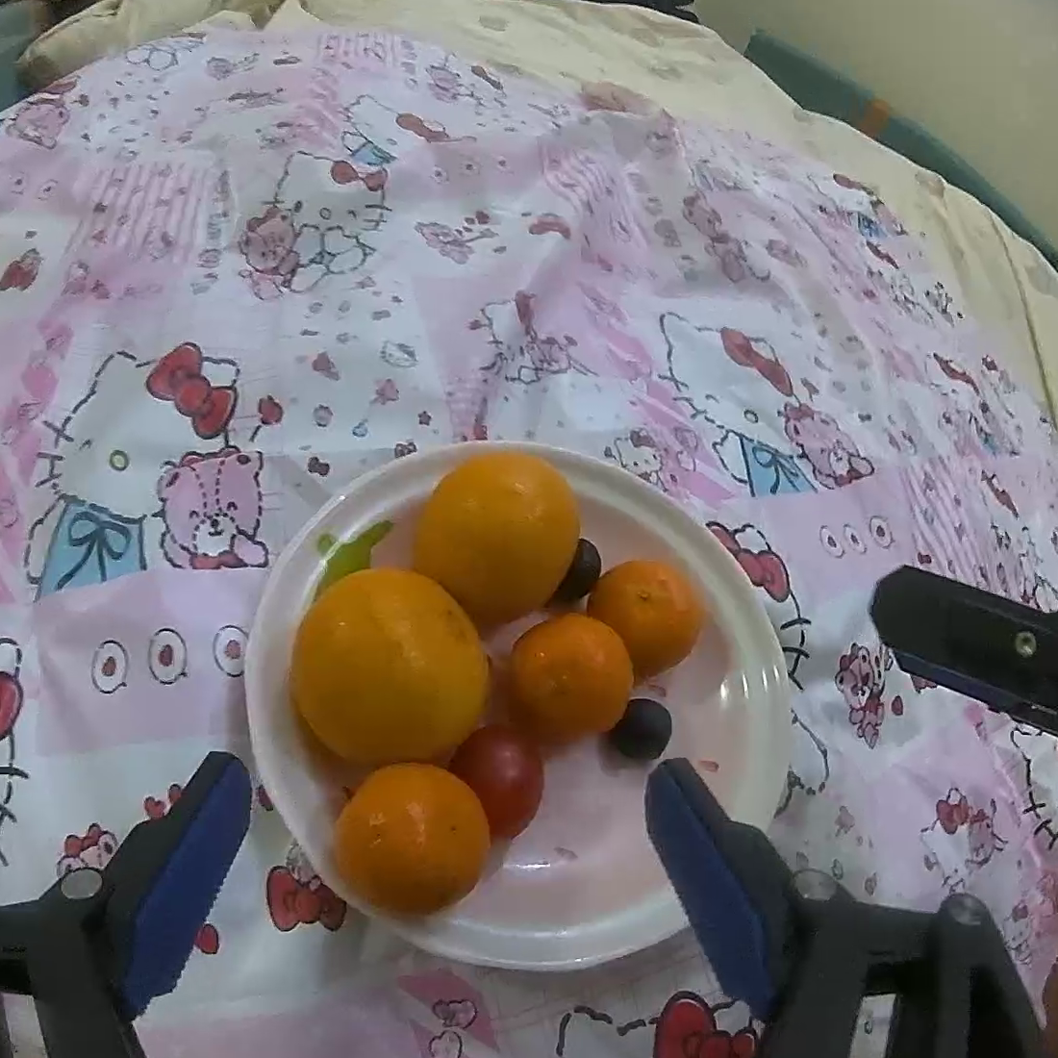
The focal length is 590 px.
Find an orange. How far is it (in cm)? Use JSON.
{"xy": [391, 668], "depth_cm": 16.0}
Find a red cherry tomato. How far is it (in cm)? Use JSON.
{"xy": [498, 760], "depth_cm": 18.1}
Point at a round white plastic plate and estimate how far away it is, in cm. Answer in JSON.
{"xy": [578, 890], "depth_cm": 18.0}
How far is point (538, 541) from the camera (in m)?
0.192
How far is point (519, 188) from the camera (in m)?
0.327
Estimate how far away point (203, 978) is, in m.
0.148
